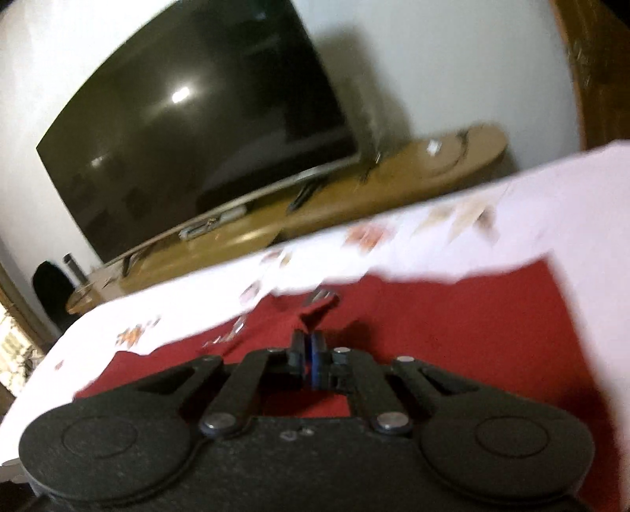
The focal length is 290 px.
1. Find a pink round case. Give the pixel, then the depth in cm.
I can't find the pink round case in this picture.
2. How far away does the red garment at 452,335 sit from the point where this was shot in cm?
20.0 cm
